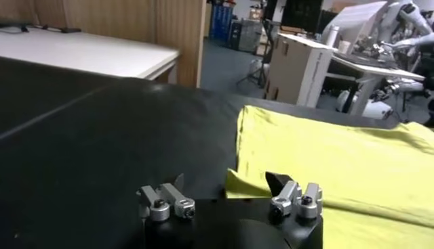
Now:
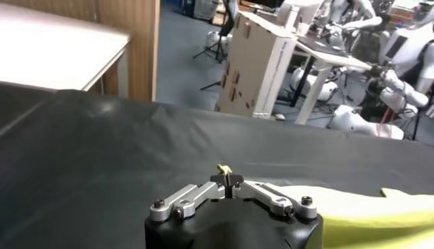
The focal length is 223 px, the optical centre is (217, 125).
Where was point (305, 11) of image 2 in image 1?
[348, 32]
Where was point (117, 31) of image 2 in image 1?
[169, 48]
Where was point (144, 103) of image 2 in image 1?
[186, 88]
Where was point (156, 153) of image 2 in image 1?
[192, 115]
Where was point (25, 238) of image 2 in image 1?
[97, 145]
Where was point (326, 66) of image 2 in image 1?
[369, 77]
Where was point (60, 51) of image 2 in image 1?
[126, 58]
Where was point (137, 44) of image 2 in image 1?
[185, 60]
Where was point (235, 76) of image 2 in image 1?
[274, 93]
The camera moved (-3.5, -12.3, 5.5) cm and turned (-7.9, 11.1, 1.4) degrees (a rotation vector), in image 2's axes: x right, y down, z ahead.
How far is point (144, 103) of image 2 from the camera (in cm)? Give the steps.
Same point in image 1: (186, 88)
Lens distortion: small
Without the rotation = (186, 88) rotated by (7.9, -11.1, -1.4) degrees = (137, 54)
Parallax in y = 54 - 103 = -49 px
Pixels from centre = 54 - 125 = -71 px
Depth = (focal length × move down - pixels from centre × move ahead) / parallax = (223 × (-12.3) - (-71) × 5.5) / (-49) = (-2742.9 - (-390.5)) / (-49) = -2352.4 / (-49) = 48.0 cm
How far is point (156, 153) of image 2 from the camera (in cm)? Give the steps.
Same point in image 1: (192, 115)
Lens distortion: small
Without the rotation = (192, 115) rotated by (7.9, -11.1, -1.4) degrees = (145, 84)
Parallax in y = 84 - 153 = -69 px
Pixels from centre = 84 - 125 = -41 px
Depth = (focal length × move down - pixels from centre × move ahead) / parallax = (223 × (-12.3) - (-41) × 5.5) / (-69) = (-2742.9 - (-225.5)) / (-69) = -2517.4 / (-69) = 36.5 cm
